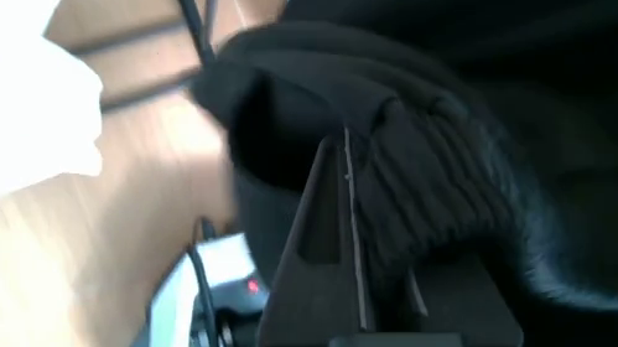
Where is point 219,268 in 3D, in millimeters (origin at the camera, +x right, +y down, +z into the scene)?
(-203, 218, 952)

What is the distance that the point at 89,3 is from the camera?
3.564 ft

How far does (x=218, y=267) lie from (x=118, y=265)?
32.4 cm

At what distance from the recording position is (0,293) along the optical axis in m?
1.013

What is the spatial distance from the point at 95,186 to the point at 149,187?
129 mm

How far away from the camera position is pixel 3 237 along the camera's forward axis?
102.0 centimetres

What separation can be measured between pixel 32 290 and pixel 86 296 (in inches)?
4.65

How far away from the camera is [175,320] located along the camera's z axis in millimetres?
821

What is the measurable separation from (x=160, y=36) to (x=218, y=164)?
1.296 feet

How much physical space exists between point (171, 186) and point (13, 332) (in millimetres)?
495

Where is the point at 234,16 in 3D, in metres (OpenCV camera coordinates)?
(-0.223, -0.478, 1.218)

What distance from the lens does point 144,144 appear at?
44.37 inches

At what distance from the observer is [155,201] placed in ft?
3.698

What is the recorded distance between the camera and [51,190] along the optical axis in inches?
41.51

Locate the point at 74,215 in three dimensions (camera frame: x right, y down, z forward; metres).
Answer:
(-0.598, 0.105, 1.068)

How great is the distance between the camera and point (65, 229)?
105.8cm

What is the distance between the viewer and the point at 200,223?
1.134 metres
